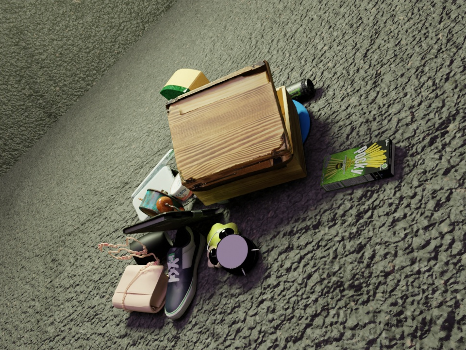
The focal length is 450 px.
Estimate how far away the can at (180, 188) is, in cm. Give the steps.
Endpoints: (175, 176), (190, 197)
Real span ≈ 7.3 cm
Apparent span = sqrt((190 - 175)^2 + (197 - 176)^2) = 26 px
Distance = focal length * real span / apparent span = 450 * 7.3 / 26 = 126.3 cm
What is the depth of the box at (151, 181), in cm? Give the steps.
Endpoints: (173, 154), (132, 203)
Real span ≈ 20.6 cm
Apparent span = sqrt((173 - 132)^2 + (203 - 154)^2) = 64 px
Distance = focal length * real span / apparent span = 450 * 20.6 / 64 = 144.8 cm
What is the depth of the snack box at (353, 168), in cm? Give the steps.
Endpoints: (322, 173), (394, 156)
Real span ≈ 15.4 cm
Apparent span = sqrt((394 - 322)^2 + (173 - 156)^2) = 74 px
Distance = focal length * real span / apparent span = 450 * 15.4 / 74 = 93.6 cm
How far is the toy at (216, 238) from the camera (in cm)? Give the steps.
Endpoints: (232, 222), (209, 267)
Real span ≈ 12.1 cm
Apparent span = sqrt((232 - 209)^2 + (267 - 222)^2) = 51 px
Distance = focal length * real span / apparent span = 450 * 12.1 / 51 = 106.8 cm
